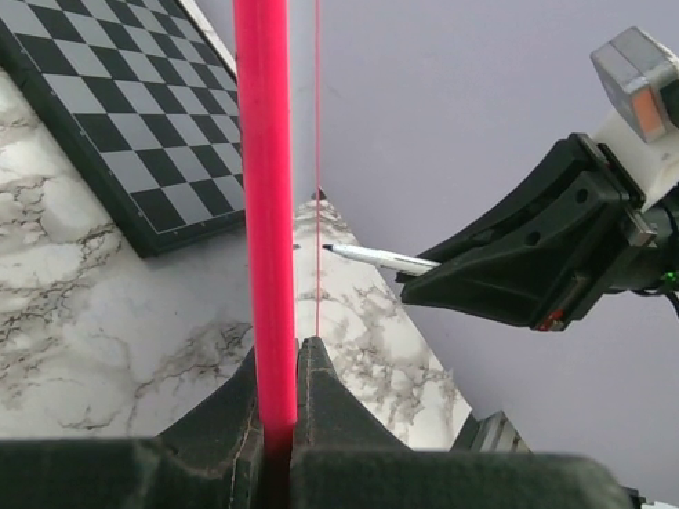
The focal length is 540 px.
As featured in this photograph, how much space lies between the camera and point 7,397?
0.248 m

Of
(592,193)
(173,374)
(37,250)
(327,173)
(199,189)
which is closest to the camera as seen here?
(592,193)

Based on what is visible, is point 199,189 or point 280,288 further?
point 199,189

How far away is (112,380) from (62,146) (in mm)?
180

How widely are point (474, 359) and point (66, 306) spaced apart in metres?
0.542

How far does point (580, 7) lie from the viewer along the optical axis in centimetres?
62.5

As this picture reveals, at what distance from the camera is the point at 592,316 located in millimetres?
660

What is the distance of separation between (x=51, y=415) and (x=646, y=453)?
66.5 centimetres

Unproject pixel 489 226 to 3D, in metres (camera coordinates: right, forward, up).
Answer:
(0.086, 0.318, 0.016)

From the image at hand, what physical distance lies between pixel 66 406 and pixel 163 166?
21.6 cm

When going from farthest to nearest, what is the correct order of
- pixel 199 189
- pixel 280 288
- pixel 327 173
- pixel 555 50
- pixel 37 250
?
pixel 327 173 > pixel 555 50 > pixel 199 189 > pixel 37 250 > pixel 280 288

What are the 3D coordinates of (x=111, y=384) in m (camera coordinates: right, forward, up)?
(-0.130, 0.296, -0.073)

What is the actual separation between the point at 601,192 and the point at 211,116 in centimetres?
38.6

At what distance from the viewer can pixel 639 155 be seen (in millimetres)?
280

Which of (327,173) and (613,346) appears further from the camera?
(327,173)

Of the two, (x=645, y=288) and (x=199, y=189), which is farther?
(x=199, y=189)

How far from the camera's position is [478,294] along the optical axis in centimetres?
32.3

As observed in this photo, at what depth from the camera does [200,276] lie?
415 millimetres

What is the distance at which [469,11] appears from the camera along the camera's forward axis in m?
0.669

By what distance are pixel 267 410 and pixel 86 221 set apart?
0.315 metres

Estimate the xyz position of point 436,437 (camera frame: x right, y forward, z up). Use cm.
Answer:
(10.1, 55.7, -19.1)

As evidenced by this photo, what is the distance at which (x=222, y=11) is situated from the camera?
31.63 inches

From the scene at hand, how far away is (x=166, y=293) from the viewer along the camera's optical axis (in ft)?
1.228
